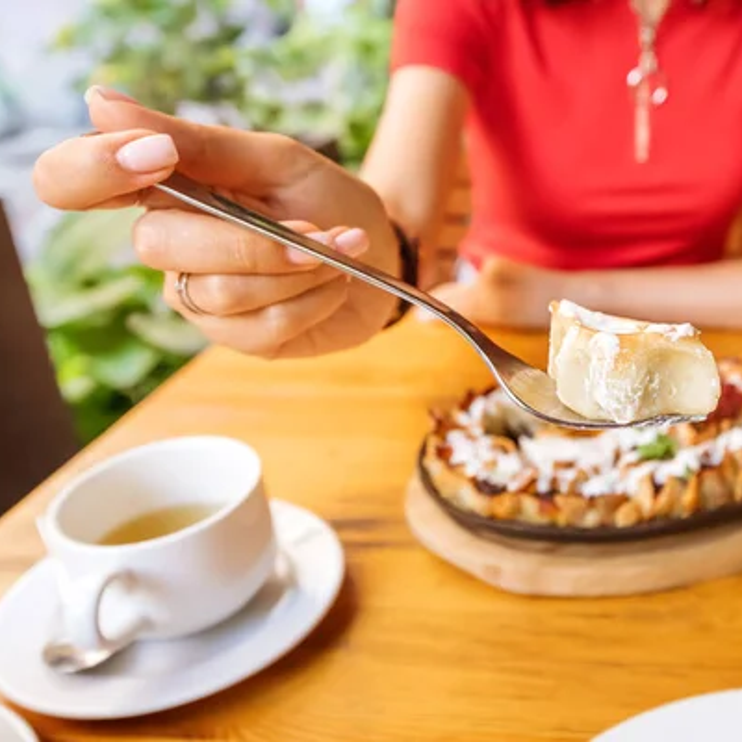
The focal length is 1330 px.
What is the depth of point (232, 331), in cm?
67.7
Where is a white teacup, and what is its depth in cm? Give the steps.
Location: (167, 559)
Opposite edges: (60, 596), (262, 485)
Size in pixels = sqrt((262 - 60)^2 + (596 - 485)^2) = 230 px
Physical size ≈ 10.2 cm
Distance = focal length * physical size / size in pixels = 1330 * 10.2 / 230 = 59.0 cm
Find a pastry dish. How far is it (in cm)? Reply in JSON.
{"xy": [622, 459], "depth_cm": 66.6}
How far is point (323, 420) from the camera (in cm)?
78.5
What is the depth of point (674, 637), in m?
0.593
